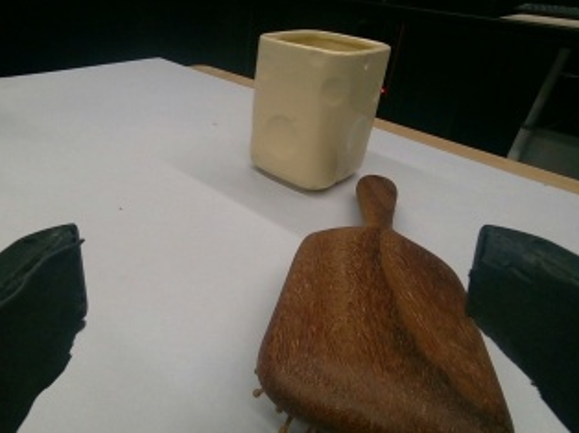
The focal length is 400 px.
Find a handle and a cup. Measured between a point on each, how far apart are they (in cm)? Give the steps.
Handle: at (375, 188), depth ≈ 28.8 cm
Cup: at (318, 69), depth ≈ 27.0 cm
Offset across the image ≈ 9.1 cm
Depth offset = 28.8 - 27.0 = 1.8 cm
Total distance = √(offset across the image² + depth offset²) = √(9.1² + 1.8²) = 9.3 cm
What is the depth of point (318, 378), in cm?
13.6
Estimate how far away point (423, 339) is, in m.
0.149
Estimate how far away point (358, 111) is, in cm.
30.0
